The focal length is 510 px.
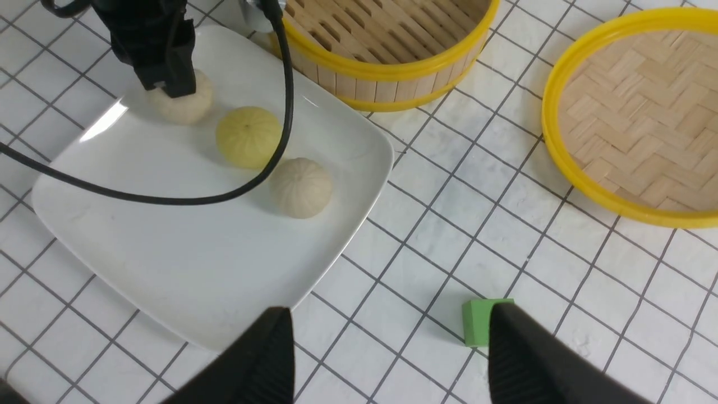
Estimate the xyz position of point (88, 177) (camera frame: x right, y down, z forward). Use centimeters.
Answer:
(-24.3, -3.0, 44.3)

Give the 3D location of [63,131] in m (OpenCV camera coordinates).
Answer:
(-0.277, -0.072, 0.464)

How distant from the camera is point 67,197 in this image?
43.4cm

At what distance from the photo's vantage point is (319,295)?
0.42 metres

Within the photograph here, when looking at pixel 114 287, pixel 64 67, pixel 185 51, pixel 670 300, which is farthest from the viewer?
pixel 64 67

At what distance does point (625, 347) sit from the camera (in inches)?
16.58

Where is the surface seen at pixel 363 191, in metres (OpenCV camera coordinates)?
(-0.006, -0.017, 0.446)

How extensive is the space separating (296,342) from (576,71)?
35.7 cm

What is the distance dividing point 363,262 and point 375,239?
2.4cm

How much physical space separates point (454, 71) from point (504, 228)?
150mm

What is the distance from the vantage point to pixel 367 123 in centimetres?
45.4

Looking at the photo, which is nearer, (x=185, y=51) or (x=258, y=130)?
(x=185, y=51)

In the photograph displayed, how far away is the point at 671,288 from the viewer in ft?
1.44

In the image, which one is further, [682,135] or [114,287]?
[682,135]

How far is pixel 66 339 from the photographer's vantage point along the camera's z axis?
0.40 metres

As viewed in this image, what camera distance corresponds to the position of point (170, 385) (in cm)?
39.5

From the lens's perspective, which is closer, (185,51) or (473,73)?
(185,51)

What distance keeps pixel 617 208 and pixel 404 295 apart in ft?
0.65

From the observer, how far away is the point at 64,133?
1.518 ft

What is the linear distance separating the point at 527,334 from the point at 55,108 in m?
0.51

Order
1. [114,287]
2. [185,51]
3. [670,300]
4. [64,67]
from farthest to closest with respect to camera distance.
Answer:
[64,67], [670,300], [114,287], [185,51]

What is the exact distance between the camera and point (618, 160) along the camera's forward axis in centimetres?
46.5

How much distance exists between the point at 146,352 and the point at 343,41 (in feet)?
1.04
